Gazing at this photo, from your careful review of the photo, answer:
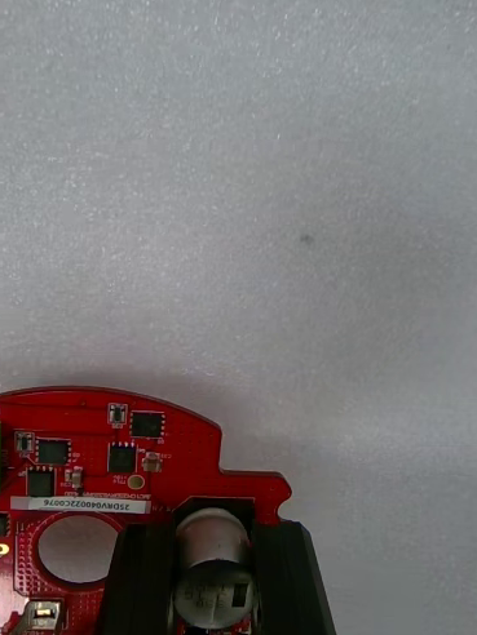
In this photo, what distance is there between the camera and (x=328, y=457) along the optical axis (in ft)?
0.437

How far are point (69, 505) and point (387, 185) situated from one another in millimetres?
97

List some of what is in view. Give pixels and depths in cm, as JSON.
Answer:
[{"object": "metal tray", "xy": [242, 156], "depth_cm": 10.3}, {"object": "circuit board", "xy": [113, 442], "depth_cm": 10.6}]

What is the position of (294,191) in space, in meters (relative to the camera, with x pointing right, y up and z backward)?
(0.012, 0.027, -0.107)

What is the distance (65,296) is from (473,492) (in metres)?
0.119

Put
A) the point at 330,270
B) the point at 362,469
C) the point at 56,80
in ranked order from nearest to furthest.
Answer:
the point at 56,80, the point at 330,270, the point at 362,469

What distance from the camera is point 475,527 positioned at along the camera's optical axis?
147 mm

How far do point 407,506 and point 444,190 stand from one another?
0.085 meters

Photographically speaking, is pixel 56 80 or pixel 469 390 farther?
pixel 469 390

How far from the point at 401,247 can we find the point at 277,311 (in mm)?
31

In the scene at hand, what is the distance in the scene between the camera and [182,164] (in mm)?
102

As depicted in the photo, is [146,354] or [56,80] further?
[146,354]

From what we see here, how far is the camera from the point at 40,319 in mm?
111

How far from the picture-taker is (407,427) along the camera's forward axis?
0.132 meters

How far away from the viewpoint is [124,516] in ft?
0.361

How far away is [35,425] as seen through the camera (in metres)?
0.103

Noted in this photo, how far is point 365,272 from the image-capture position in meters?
0.115

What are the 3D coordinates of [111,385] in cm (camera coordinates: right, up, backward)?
(-3.0, -1.6, -11.9)
